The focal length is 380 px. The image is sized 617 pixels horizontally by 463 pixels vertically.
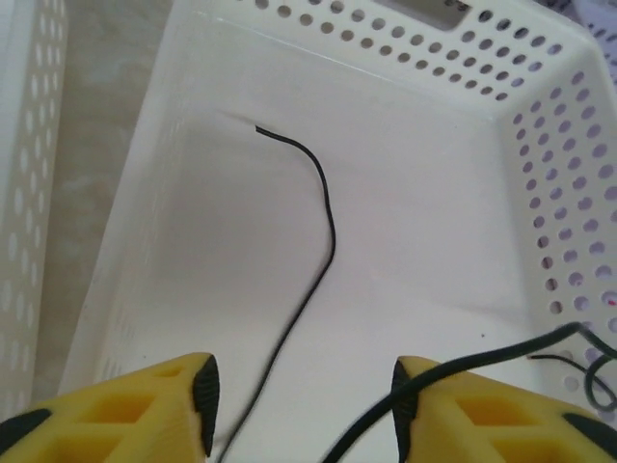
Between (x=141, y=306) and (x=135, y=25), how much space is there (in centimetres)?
16.4

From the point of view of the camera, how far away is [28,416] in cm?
6.2

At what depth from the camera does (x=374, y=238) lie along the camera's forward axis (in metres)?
0.225

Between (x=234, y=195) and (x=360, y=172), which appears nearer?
(x=234, y=195)

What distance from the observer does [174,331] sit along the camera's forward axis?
16.8 cm

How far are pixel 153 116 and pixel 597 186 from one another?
0.249 meters

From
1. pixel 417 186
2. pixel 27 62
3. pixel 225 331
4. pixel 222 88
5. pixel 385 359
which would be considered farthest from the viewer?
pixel 417 186

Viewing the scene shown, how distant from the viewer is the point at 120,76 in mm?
203

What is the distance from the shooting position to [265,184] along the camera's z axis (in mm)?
211

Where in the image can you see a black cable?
[333,232]

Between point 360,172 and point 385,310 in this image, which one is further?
point 360,172

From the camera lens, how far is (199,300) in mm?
177

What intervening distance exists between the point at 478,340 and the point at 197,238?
17.4cm

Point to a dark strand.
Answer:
[482, 362]

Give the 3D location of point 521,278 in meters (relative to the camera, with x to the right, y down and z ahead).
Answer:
(0.148, 0.029, 0.255)

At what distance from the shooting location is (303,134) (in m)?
0.233

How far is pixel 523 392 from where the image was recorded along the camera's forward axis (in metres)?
0.071

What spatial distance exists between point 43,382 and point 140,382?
10.3 centimetres

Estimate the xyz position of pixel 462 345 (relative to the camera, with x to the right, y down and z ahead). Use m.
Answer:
(0.094, 0.065, 0.221)
